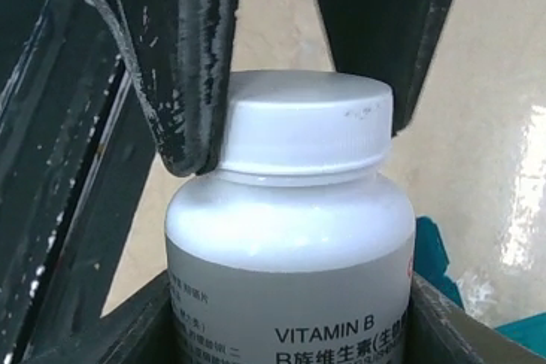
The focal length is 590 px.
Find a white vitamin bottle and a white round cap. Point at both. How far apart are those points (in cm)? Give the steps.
White vitamin bottle: pixel (291, 239), depth ~ 9.8 cm
White round cap: pixel (294, 121), depth ~ 9.6 cm
Offset across the image ~ 1.9 cm
Depth offset = 9.8 - 9.6 = 0.2 cm
Distance = sqrt(offset across the image**2 + depth offset**2) = sqrt(1.9**2 + 0.2**2) = 1.9 cm
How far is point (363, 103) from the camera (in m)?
0.099
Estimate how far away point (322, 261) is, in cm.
9.9
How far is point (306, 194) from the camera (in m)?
0.101
